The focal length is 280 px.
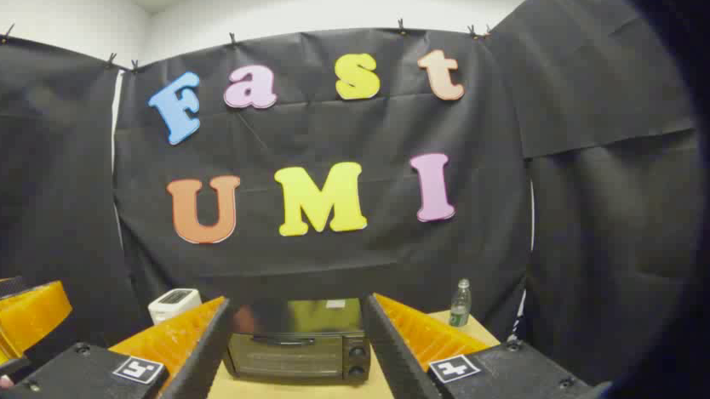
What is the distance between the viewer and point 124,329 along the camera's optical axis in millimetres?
748

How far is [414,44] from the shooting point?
47.69 inches

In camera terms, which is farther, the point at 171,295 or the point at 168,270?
the point at 168,270

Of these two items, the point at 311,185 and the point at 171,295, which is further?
the point at 311,185

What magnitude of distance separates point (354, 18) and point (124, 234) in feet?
5.733

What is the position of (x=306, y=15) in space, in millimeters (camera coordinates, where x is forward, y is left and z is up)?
(1241, 208, 1215)

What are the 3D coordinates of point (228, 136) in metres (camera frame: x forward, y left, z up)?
(1.065, 0.537, 0.314)

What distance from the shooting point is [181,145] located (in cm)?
98.9

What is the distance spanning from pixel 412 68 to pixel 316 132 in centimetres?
62.1

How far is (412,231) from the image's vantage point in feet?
3.708

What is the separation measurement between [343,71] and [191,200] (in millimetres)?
949

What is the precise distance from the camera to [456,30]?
50.24 inches

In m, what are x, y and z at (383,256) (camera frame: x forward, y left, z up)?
(1.113, -0.124, -0.265)

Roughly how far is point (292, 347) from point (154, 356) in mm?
547

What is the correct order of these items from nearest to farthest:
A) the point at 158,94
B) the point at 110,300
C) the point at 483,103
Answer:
the point at 110,300 → the point at 158,94 → the point at 483,103

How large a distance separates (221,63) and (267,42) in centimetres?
25.8

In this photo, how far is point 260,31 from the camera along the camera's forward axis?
1121 millimetres

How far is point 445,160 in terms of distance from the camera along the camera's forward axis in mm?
1157

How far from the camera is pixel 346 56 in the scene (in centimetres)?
115.1

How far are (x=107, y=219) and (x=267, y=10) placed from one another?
1.581 meters

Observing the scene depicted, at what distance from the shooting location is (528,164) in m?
1.137

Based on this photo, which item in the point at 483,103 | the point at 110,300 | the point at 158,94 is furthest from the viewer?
the point at 483,103

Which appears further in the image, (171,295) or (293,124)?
(293,124)
